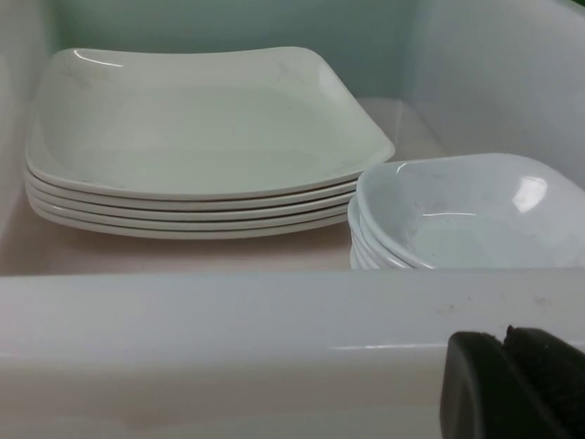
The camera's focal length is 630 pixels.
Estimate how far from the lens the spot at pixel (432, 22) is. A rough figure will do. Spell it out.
fifty-four centimetres
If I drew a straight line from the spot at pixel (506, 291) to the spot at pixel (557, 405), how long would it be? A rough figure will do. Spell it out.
four centimetres
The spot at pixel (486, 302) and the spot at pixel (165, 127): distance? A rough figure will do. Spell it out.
thirty-five centimetres
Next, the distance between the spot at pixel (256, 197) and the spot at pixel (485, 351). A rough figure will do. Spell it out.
twenty-four centimetres
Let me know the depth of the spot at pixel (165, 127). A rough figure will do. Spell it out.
forty-five centimetres
